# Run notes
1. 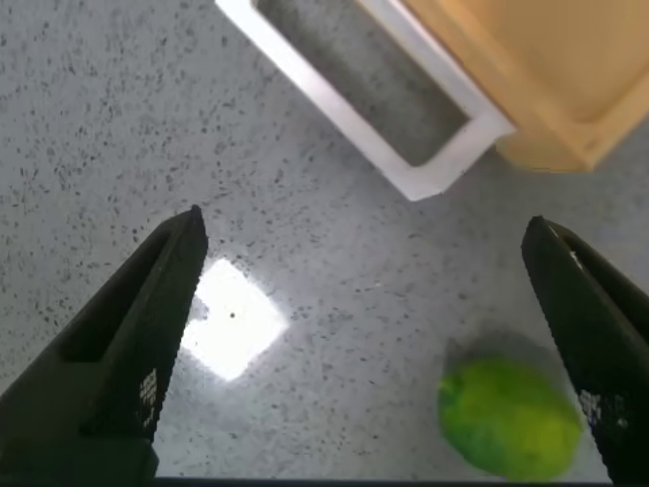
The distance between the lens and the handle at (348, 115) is 21.1cm.
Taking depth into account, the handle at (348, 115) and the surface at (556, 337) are 14.3cm apart.
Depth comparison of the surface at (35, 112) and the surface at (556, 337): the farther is the surface at (35, 112).
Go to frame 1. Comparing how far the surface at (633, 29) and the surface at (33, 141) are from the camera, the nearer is the surface at (633, 29).
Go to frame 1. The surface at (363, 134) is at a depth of 21.2cm.
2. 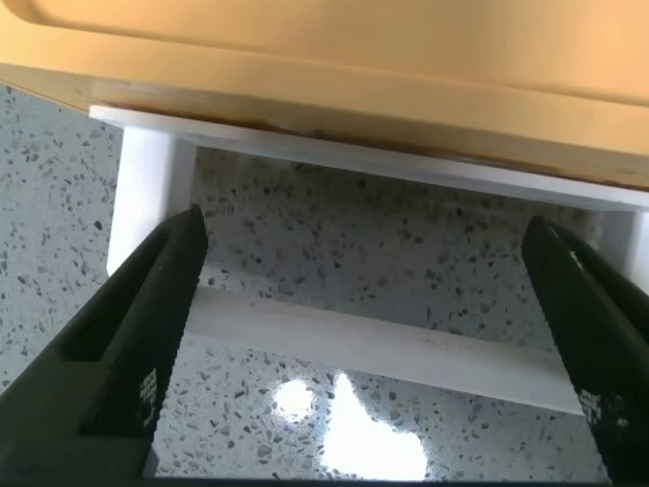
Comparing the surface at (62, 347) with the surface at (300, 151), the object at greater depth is the surface at (300, 151).
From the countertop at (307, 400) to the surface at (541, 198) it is 10.3cm.
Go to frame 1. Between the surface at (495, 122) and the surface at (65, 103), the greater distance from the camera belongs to the surface at (65, 103).
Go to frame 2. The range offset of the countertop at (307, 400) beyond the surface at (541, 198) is 4.7cm.
